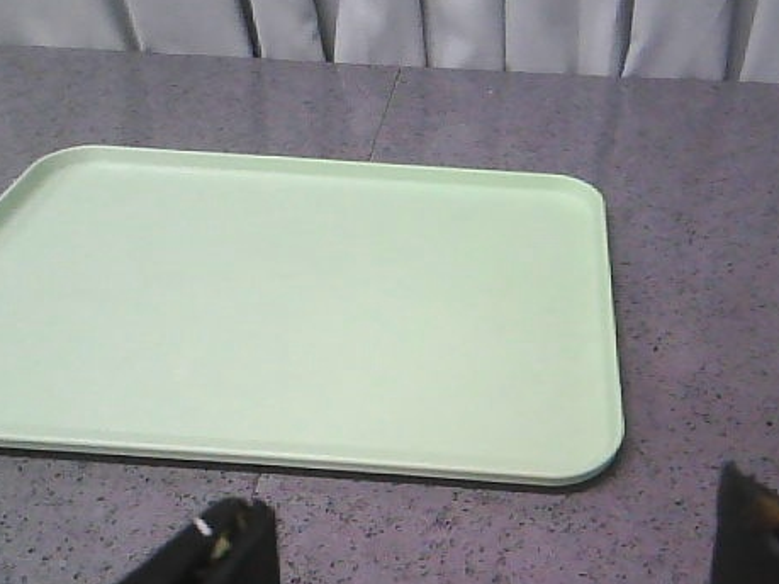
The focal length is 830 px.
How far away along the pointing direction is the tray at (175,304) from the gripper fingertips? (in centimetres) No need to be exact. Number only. 33
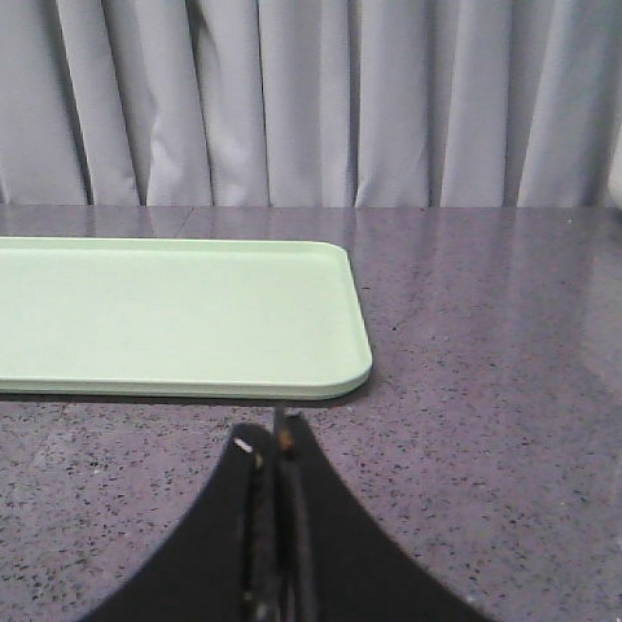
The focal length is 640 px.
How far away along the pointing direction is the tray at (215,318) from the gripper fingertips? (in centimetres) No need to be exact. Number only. 31
